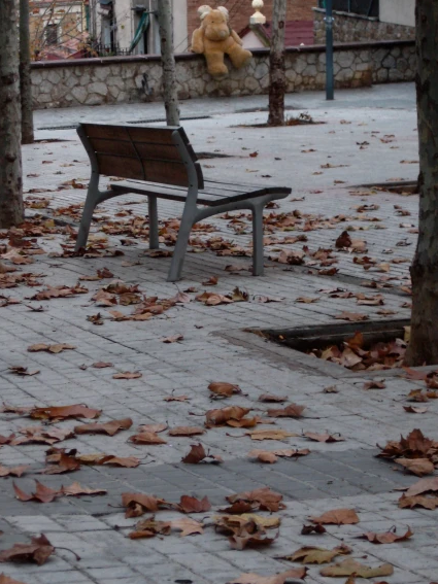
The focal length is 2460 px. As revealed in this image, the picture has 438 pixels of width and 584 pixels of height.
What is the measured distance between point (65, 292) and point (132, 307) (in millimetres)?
1005

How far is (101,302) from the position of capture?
50.2 ft

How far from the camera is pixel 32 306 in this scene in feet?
50.4

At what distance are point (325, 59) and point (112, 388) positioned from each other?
175 feet

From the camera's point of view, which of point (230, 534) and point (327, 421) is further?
point (327, 421)

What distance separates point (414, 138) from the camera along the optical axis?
1538 inches

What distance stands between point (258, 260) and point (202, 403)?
642 centimetres

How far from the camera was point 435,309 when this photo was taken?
12.4 m

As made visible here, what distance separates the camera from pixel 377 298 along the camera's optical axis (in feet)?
50.6

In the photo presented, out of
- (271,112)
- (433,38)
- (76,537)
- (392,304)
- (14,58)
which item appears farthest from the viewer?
(271,112)

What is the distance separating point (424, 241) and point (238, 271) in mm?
5226

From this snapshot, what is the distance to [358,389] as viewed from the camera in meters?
11.3

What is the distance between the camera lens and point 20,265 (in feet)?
60.5

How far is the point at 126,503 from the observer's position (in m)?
8.27

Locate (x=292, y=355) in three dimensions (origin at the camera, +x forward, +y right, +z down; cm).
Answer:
(1258, 37, 33)

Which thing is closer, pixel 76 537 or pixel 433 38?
pixel 76 537

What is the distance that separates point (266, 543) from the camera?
763 centimetres

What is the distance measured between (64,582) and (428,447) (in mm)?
2686

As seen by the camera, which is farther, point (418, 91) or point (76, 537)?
point (418, 91)

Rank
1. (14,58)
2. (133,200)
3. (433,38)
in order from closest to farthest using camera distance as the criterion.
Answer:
(433,38) < (14,58) < (133,200)

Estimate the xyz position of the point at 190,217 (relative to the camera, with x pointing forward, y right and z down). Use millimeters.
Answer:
(17071, -200, -515)

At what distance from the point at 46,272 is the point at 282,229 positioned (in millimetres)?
4404

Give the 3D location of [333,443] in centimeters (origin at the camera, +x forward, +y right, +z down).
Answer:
(977, 46, 60)
